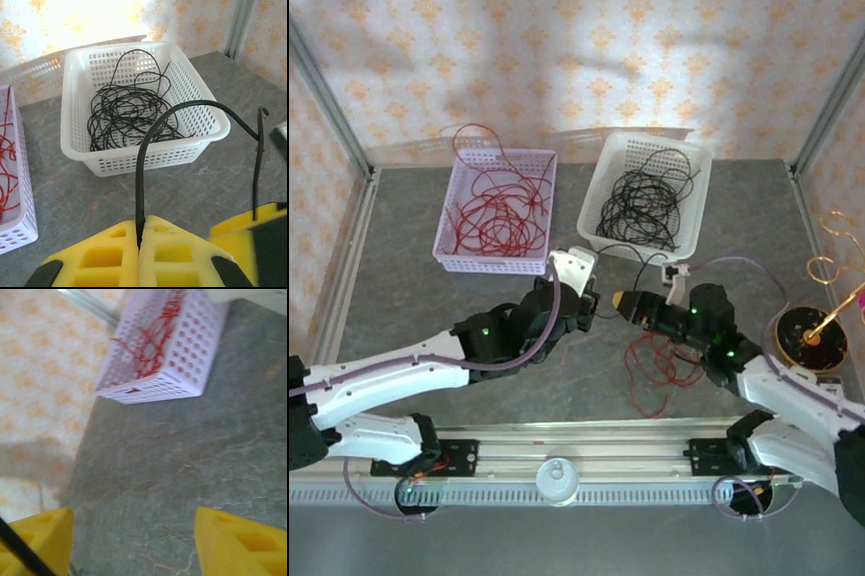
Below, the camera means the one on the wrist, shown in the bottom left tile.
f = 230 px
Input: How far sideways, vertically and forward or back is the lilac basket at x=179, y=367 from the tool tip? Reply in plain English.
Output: That's 5.9 cm to the right, 1.4 cm up and 24.2 cm forward.
